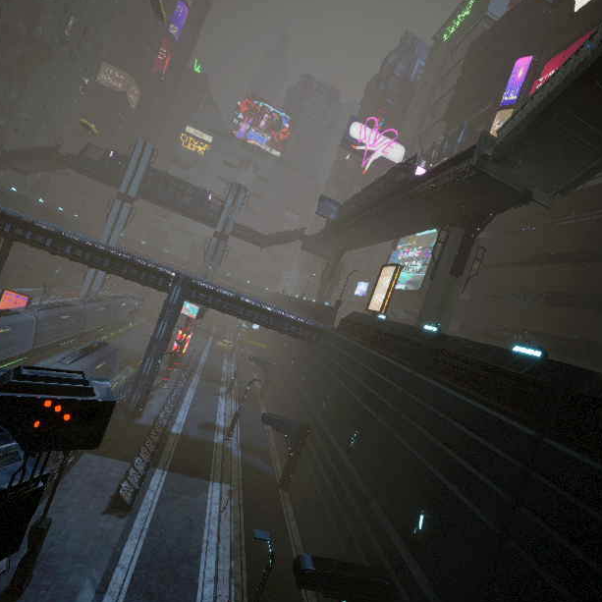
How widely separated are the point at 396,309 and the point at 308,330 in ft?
59.0

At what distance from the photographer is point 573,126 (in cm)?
1435

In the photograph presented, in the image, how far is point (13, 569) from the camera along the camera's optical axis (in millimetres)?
11665

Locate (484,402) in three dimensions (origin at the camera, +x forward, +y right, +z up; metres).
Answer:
(10.79, 6.29, -3.47)

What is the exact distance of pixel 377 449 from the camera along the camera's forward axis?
15036mm

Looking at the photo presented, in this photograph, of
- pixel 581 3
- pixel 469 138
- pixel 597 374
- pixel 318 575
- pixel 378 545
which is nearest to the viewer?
pixel 597 374

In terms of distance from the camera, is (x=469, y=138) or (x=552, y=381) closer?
(x=552, y=381)

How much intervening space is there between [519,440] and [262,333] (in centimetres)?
5408

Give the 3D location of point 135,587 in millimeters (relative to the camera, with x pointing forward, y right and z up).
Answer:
(12596, -6681, -11545)

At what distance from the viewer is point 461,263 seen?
19803 millimetres

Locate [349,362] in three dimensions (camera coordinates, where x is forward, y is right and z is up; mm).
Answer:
(20742, 3173, -4087)

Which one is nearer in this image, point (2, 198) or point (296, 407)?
point (296, 407)

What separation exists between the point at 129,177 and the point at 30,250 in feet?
68.8

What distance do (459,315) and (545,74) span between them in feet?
69.8

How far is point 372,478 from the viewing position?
47.9 feet

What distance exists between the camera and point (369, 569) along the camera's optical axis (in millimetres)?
11291

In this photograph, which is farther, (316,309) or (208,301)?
(316,309)

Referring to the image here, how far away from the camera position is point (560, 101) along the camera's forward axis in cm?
1367

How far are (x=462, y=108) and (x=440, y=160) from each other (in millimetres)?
9561

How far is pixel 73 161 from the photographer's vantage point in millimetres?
44070

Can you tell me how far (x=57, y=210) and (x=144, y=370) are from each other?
45745 millimetres

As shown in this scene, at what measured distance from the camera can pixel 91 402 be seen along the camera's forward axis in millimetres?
7114

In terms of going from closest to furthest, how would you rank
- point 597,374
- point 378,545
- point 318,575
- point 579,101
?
1. point 597,374
2. point 318,575
3. point 378,545
4. point 579,101
